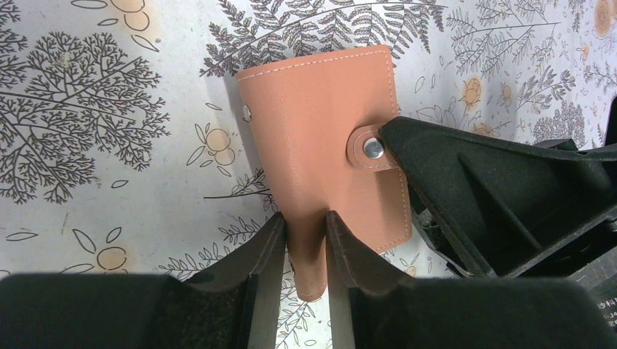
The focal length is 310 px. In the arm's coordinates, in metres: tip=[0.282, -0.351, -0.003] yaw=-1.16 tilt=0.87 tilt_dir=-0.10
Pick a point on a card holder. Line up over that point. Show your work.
Card holder: pixel (318, 96)
Going straight down, the gripper lands at: (305, 216)
Error right in the picture ≈ 0.000 m
Error up in the picture ≈ 0.055 m
Picture right, in the arm's axes = (cos(yaw), sin(yaw)) = (cos(-1.16), sin(-1.16)) = (0.399, -0.917)
Picture up, in the arm's axes = (-sin(yaw), cos(yaw)) = (0.917, 0.399)
Move = error right · picture right + error up · picture up = 0.000 · (0.399, -0.917) + 0.055 · (0.917, 0.399) = (0.050, 0.022) m
Target = tip + move = (0.282, -0.351) + (0.050, 0.022) = (0.332, -0.329) m
Distance to move = √(0.050² + 0.022²) = 0.055 m
Lined up before the move (within 0.02 m)? 0.055 ≥ 0.02, so no
